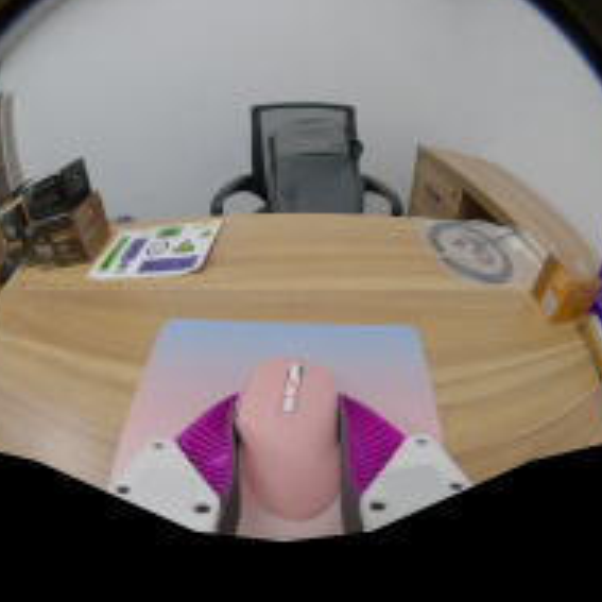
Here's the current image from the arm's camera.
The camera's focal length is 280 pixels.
Is it the case that pixel column 301, row 272 is closer to the camera than pixel column 320, row 109? Return a boolean. Answer: True
Is pixel column 304, row 74 nearer the camera than pixel column 186, row 189 is? Return a boolean. Answer: True
Estimate, in the real 3D scene, the distance from pixel column 237, row 316 to pixel column 304, row 74. Answer: I'd say 139.8 cm.
Farther one, pixel column 301, row 208 or pixel column 237, row 316? Answer: Pixel column 301, row 208, by depth.
How far from the camera would you say pixel column 345, row 58 is? Answer: Maybe 98.8 cm.
Estimate the real-world distance between pixel column 301, row 208 and pixel column 345, row 58. Answer: Looks like 94.3 cm.
